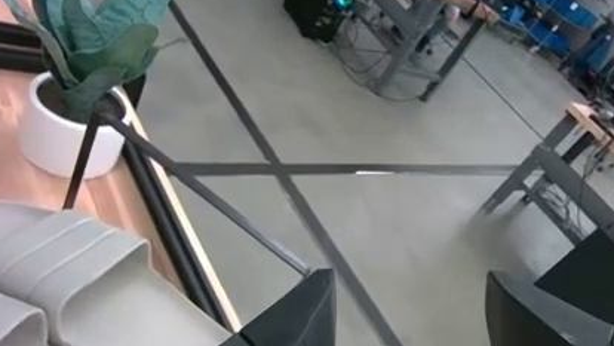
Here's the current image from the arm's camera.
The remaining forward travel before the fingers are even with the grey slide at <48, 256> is 21.3cm.
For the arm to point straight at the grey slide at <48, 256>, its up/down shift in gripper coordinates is 9.8cm down.
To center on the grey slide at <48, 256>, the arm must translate left.
